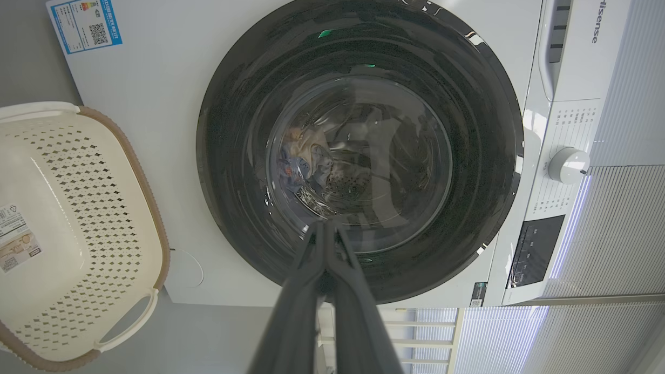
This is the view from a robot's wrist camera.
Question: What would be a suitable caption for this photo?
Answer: A gripper reaches toward the round door of a front-loading washer, with a laundry basket nearby.

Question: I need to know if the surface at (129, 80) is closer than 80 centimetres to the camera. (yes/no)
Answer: Yes

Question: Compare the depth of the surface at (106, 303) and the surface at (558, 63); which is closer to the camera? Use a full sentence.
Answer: Between the surface at (106, 303) and the surface at (558, 63), the one that comes first in depth is the surface at (558, 63).

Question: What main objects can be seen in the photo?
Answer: Washing machine, plastic basket, gripper

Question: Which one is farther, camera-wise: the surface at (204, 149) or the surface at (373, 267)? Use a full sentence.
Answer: Measured from the camera, the farther of the surface at (204, 149) and the surface at (373, 267) is the surface at (373, 267).

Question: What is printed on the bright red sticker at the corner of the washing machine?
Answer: The sticker is blue and white, with a QR code.

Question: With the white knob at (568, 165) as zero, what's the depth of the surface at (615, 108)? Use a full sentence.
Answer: The camera's distance to the surface at (615, 108) is greater than its distance to the white knob at (568, 165) by 64.0 centimetres.

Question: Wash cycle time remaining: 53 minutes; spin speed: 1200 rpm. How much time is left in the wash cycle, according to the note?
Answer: The note says 53 minutes are left in the wash cycle.

